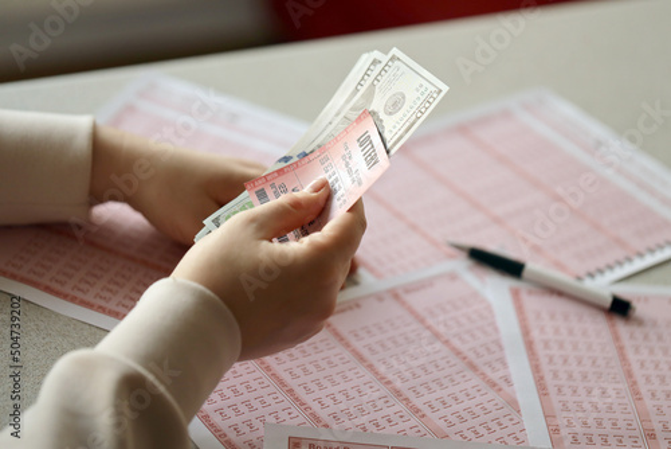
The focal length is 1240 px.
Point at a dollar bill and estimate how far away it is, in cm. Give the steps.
Pixel: (357, 94)
Edge pixels: (196, 237), (424, 70)
Span in the image = √((424 - 196)² + (237 - 70)²) = 283 px
True span ≈ 15.7 cm
Depth = focal length · true span / span in the image = 1240 · 15.7 / 283 = 68.8 cm
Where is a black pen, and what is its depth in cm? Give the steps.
Pixel: (549, 280)
Edge pixels: (448, 242), (632, 309)
Span in the image = √((632 - 448)² + (309 - 242)²) = 196 px
True span ≈ 12.4 cm
Depth = focal length · true span / span in the image = 1240 · 12.4 / 196 = 78.4 cm
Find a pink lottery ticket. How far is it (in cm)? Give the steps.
Pixel: (332, 164)
Edge pixels: (254, 205), (383, 144)
Span in the image = √((383 - 254)² + (205 - 144)²) = 143 px
True span ≈ 7.7 cm
Depth = focal length · true span / span in the image = 1240 · 7.7 / 143 = 66.8 cm
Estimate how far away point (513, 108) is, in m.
0.966
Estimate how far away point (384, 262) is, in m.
0.798
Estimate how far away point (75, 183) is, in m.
0.749
